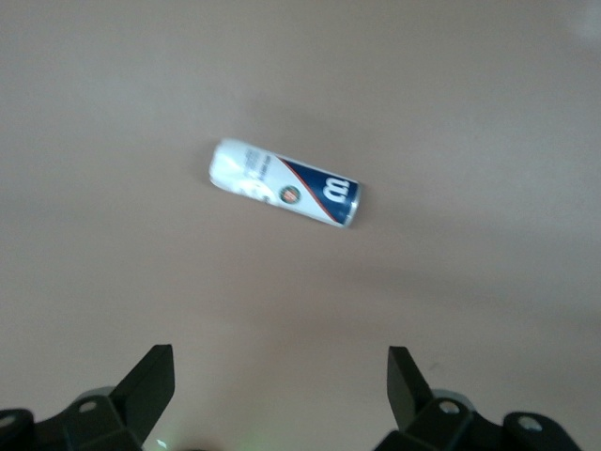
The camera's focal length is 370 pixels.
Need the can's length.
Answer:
21.3 centimetres
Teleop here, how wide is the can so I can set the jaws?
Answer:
7.0 centimetres
